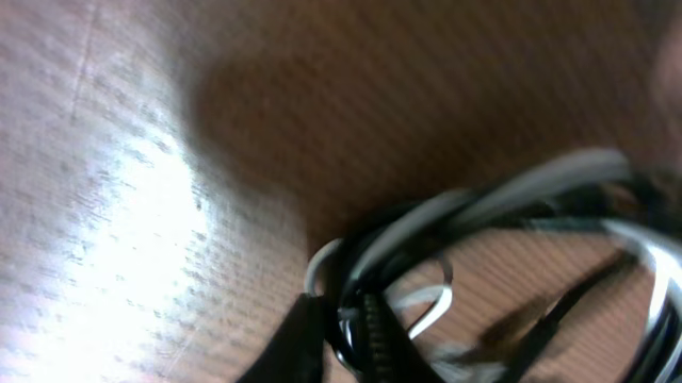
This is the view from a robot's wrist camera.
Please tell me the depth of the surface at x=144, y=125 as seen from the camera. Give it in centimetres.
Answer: 7.3 centimetres
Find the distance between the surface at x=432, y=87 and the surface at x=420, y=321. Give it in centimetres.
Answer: 8.3 centimetres
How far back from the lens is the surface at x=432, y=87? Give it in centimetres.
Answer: 8.1 centimetres
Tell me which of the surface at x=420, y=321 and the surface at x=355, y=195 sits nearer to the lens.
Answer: The surface at x=355, y=195
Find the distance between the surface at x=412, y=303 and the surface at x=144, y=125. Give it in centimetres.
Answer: 9.5 centimetres
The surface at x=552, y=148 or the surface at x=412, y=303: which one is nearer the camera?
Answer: The surface at x=552, y=148
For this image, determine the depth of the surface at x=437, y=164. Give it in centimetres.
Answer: 9.2 centimetres
